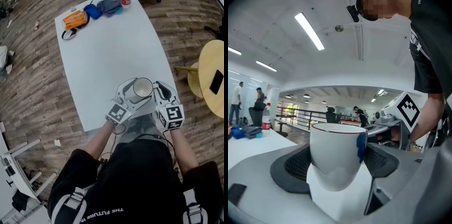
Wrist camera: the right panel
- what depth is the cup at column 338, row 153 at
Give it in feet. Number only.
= 0.2
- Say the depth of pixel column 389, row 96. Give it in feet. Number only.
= 14.7
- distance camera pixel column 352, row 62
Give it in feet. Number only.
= 8.4
